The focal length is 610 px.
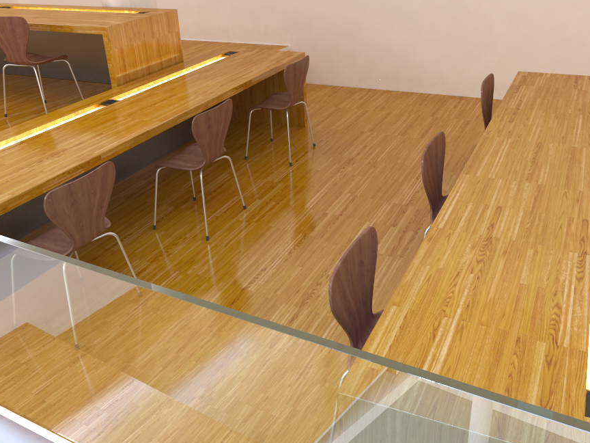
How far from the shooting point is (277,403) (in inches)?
57.5

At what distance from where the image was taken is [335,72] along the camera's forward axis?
603 cm

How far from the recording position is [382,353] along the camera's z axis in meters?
1.52

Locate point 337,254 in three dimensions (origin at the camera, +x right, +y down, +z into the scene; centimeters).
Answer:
(22, 17, 314)

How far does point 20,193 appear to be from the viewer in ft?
8.24

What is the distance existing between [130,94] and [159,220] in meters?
0.90

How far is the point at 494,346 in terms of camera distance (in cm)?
152

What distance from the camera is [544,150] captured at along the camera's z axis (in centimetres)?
268

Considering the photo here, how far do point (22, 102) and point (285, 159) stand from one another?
2057 mm

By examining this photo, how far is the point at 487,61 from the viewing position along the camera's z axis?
534 cm

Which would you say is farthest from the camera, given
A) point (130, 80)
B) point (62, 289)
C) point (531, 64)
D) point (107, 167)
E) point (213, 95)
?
point (531, 64)

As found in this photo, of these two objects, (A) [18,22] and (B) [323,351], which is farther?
(A) [18,22]

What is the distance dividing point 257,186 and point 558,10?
303 cm

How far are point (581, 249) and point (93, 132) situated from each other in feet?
7.86

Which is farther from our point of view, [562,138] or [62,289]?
[562,138]

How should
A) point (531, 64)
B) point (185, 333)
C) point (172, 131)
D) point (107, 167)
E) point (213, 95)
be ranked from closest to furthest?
point (185, 333) → point (107, 167) → point (213, 95) → point (172, 131) → point (531, 64)

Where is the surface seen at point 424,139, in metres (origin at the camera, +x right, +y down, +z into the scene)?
(0.99, -0.62, 4.59)

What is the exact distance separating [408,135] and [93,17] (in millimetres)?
2459

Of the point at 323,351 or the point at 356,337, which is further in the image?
the point at 356,337

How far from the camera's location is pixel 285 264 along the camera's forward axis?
121 inches

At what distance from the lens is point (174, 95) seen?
375 centimetres

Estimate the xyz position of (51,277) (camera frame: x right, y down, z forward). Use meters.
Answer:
(-0.69, 0.16, 1.73)

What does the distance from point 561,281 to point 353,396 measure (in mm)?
818
